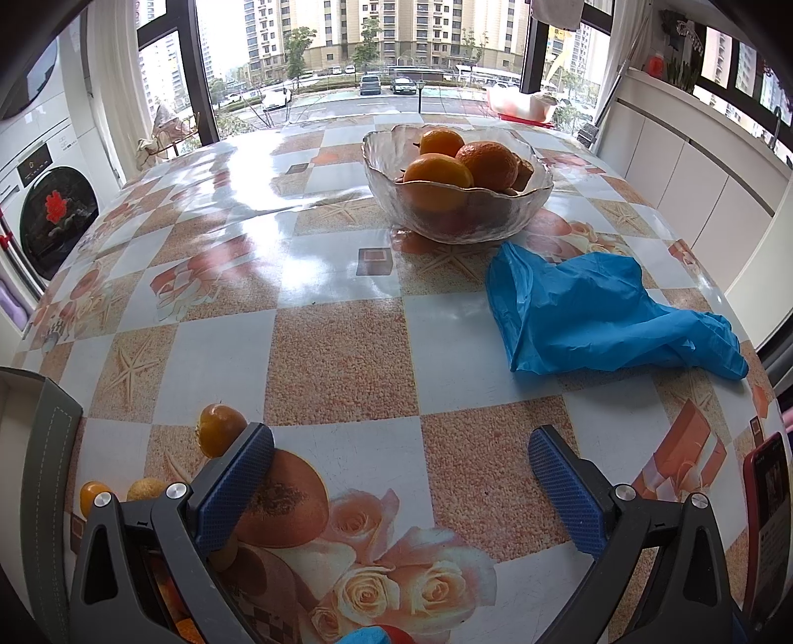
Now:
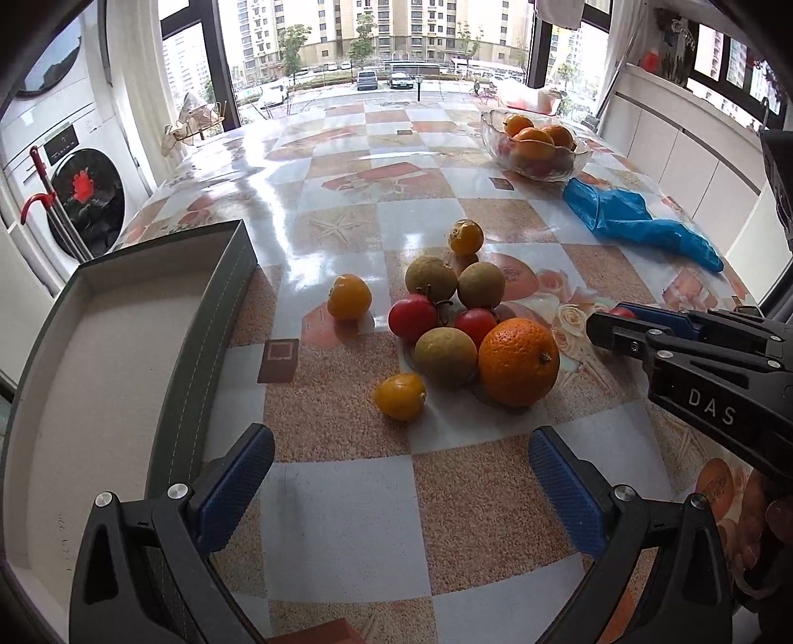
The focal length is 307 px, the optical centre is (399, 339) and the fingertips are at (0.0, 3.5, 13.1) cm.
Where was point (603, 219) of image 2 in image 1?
[534, 347]
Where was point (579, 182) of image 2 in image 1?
[518, 245]
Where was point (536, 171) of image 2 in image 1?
[447, 228]
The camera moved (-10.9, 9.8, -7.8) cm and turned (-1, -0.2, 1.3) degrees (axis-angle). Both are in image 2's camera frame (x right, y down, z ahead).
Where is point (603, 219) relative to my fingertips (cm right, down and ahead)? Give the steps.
In image 1: (534, 347)
Lens distortion: too large to triangulate
Depth ≈ 19.3 cm
Right of the camera ≈ 16.5 cm
Down from the camera ≈ -9.7 cm
From the fingertips = (right, down, depth) - fingertips = (16.5, -9.7, 19.3) - (0.0, 3.5, 13.1) = (16.5, -13.2, 6.2) cm
Between the fingers? no
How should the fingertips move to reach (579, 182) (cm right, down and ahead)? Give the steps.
In image 1: (518, 245)
Lens distortion: too large to triangulate
Depth ≈ 22.3 cm
Right of the camera ≈ 16.8 cm
Down from the camera ≈ -14.7 cm
From the fingertips = (right, down, depth) - fingertips = (16.8, -14.7, 22.3) - (0.0, 3.5, 13.1) = (16.8, -18.2, 9.2) cm
Between the fingers? no
